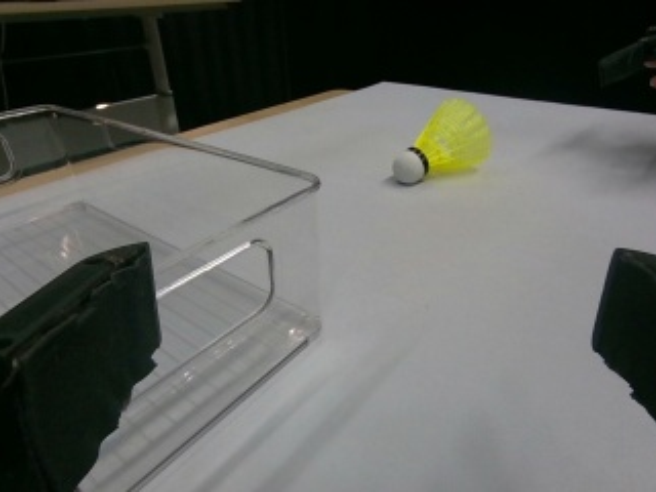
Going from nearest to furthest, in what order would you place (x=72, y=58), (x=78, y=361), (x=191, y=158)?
(x=78, y=361), (x=191, y=158), (x=72, y=58)

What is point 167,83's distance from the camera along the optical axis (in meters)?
1.68

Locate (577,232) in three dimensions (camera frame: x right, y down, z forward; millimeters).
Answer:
(169, -9, 298)

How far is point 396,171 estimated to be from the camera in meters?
0.37

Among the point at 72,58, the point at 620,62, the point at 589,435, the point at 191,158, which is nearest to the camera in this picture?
the point at 589,435

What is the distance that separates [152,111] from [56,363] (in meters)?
1.87

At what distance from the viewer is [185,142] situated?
9.02 inches

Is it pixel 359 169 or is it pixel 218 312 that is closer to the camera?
pixel 218 312

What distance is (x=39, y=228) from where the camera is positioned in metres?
0.32

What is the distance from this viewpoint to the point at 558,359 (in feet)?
0.66

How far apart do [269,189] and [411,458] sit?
12.5 cm

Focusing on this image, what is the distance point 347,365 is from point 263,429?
4.7 cm

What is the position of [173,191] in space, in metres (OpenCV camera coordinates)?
(-0.090, -0.032, 0.260)

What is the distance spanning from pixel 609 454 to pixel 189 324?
0.552 ft

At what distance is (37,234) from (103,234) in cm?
4.6

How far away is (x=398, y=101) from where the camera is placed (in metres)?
0.62

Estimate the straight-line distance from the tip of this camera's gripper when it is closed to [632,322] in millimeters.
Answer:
56

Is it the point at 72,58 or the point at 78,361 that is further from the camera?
the point at 72,58

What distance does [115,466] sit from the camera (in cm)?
15.1

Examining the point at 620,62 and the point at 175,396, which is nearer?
the point at 175,396

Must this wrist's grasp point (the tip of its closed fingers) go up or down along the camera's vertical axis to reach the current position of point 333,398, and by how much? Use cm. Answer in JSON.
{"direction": "down", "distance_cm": 5.6}

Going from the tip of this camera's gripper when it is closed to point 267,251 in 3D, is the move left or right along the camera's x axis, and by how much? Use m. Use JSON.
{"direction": "left", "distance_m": 0.033}

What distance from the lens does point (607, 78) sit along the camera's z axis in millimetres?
402

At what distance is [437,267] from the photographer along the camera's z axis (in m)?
0.27

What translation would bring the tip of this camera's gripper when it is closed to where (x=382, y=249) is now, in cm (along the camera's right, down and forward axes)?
(2.4, -0.6, 17.2)

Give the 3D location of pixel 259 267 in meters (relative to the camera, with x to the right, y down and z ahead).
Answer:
(-0.028, 0.009, 0.180)
